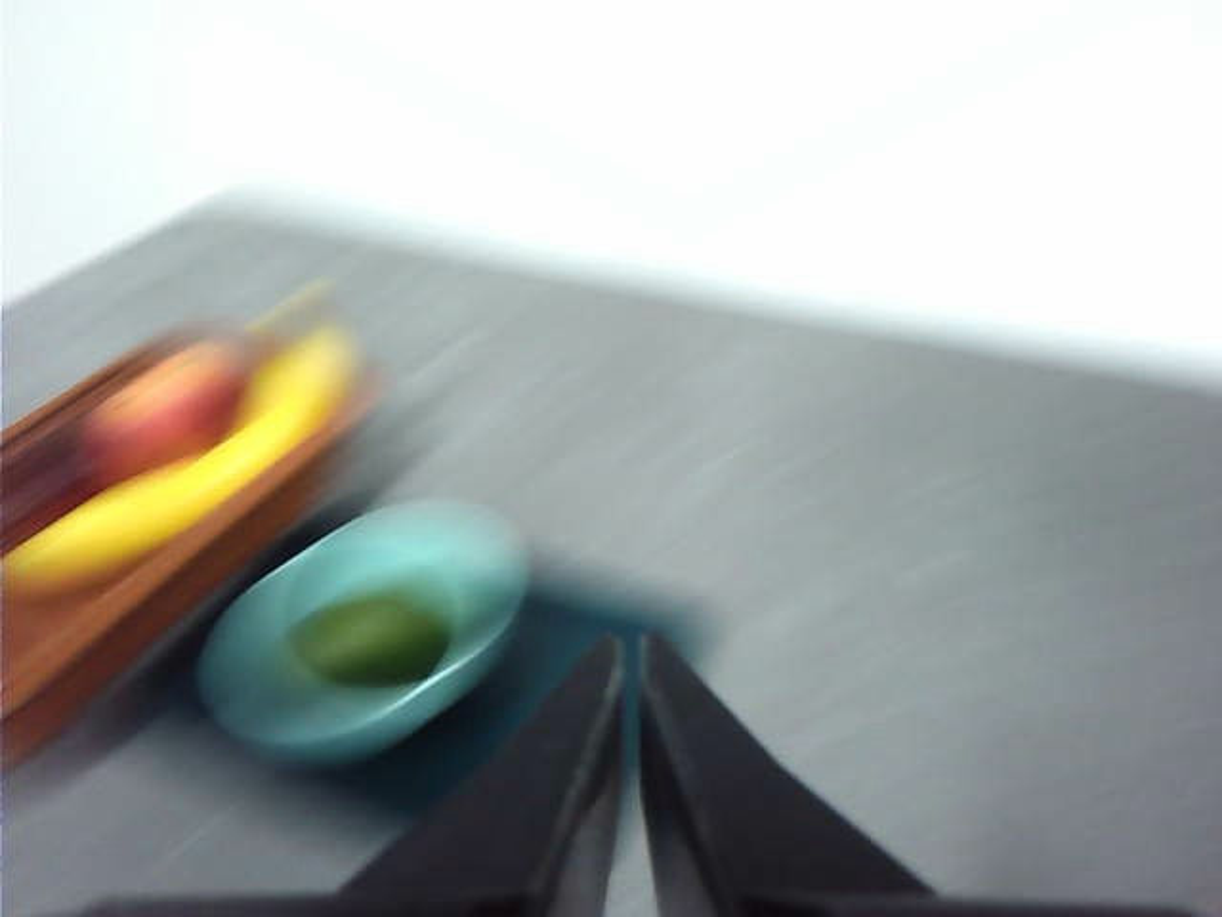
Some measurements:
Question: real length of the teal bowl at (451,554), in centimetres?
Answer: 18.7 cm

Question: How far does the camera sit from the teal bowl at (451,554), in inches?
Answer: 18.2 in

